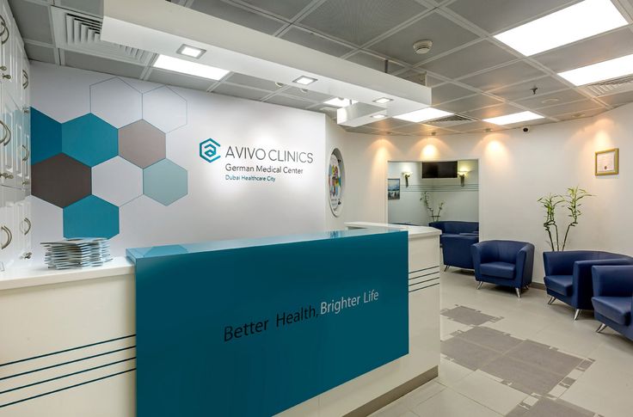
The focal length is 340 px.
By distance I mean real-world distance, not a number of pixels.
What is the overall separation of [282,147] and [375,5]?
2.85 meters

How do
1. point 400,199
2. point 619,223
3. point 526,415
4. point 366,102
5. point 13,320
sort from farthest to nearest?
point 400,199 > point 619,223 > point 366,102 > point 526,415 > point 13,320

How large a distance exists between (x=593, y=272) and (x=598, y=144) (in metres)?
2.75

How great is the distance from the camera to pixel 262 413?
2021mm

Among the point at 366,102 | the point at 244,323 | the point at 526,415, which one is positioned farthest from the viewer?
the point at 366,102

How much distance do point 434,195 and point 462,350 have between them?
8747 mm

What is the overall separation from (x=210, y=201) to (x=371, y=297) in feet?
8.91

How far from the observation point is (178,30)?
202 cm

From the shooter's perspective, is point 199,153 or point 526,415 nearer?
point 526,415

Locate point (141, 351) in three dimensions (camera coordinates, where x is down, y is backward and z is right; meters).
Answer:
(0.68, -1.63, -0.84)

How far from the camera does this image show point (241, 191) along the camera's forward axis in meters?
4.76

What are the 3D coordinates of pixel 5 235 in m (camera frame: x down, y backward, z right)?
(0.19, -2.41, -2.21)

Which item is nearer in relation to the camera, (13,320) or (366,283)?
(13,320)

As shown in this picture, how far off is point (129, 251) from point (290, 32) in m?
2.23

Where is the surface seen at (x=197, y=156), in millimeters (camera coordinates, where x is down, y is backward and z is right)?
(-681, -4402, -1546)

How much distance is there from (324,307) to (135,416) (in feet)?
4.02

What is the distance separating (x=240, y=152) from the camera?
4.75 metres

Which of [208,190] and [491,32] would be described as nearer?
[491,32]

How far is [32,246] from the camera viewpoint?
11.2 feet

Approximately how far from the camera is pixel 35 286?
1.44 m

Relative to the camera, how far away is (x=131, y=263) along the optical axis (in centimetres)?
170

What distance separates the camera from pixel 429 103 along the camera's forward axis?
11.6 feet

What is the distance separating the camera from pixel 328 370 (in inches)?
93.0
